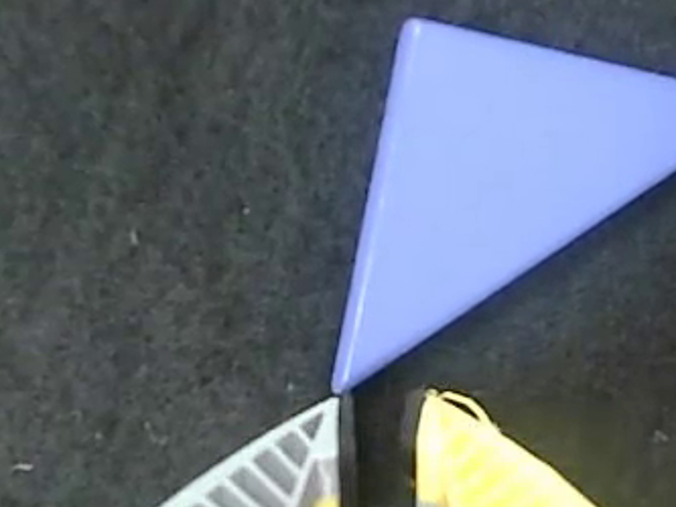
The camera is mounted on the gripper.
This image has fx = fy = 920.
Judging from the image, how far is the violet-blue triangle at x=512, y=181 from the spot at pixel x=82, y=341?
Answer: 0.061 m
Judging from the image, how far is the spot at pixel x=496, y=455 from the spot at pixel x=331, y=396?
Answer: 0.026 m
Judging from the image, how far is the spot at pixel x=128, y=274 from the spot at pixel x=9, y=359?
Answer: 0.019 m
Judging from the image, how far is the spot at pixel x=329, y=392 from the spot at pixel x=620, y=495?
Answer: 0.044 m
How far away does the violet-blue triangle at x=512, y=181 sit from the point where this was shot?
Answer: 0.120 m
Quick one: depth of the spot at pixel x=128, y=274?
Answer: 0.124 m
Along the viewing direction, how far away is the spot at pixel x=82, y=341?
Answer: 0.125 m
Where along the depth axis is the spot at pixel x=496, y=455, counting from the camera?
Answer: 0.110 m
